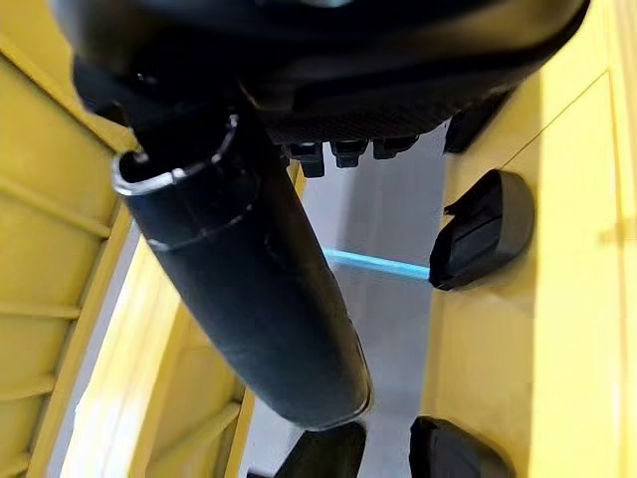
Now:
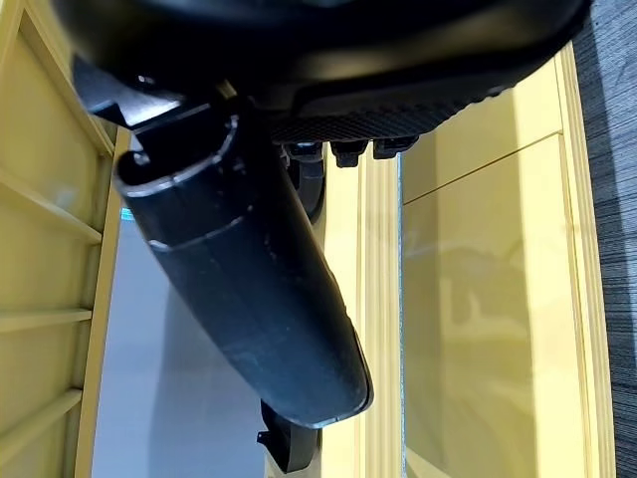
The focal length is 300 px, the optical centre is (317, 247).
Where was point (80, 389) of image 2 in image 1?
[241, 408]
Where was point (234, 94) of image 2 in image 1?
on the gripper
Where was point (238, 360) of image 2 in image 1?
on the gripper
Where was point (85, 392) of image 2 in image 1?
[245, 412]
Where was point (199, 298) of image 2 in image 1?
on the gripper
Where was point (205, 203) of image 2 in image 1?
on the gripper
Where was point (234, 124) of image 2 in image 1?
on the gripper
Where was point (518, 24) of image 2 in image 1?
on the gripper
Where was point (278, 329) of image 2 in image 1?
on the gripper
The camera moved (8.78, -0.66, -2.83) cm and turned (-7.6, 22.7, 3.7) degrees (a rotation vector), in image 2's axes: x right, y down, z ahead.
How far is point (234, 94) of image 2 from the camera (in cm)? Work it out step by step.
Match in image 1: it moves with the camera, so can't triangulate
Estimated depth ≈ 5.2 cm
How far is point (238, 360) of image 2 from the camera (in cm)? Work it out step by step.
Match in image 1: it moves with the camera, so can't triangulate
Estimated depth ≈ 6.9 cm
